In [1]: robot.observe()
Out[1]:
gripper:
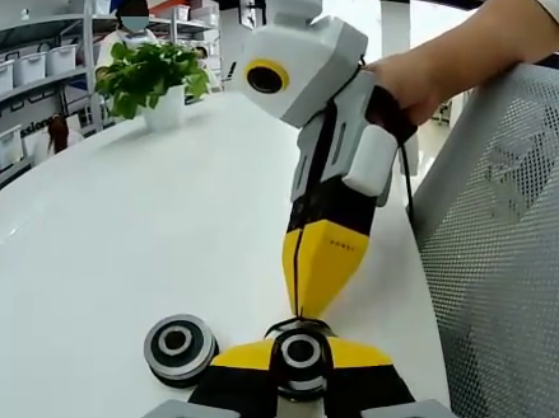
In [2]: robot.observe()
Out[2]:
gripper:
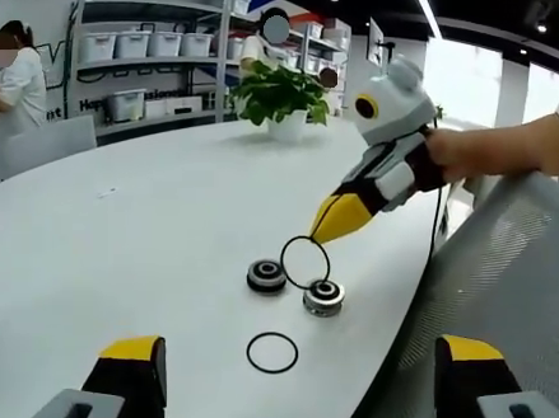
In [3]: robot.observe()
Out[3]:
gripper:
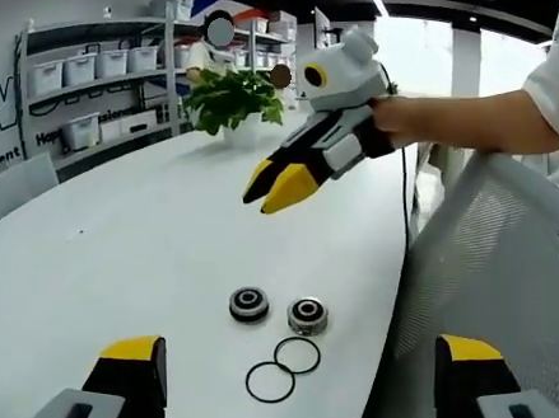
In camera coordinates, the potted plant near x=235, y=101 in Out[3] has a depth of 0.853 m.
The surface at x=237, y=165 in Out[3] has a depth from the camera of 0.769 m.
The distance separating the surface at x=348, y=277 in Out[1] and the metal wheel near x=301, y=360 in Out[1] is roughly 0.045 m.
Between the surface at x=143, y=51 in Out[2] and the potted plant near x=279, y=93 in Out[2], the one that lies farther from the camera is the surface at x=143, y=51 in Out[2].
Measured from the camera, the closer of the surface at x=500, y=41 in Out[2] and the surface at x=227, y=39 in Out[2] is the surface at x=227, y=39 in Out[2].
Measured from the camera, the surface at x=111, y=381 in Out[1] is 0.115 m away.
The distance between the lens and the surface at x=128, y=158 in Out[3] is 1.045 m.
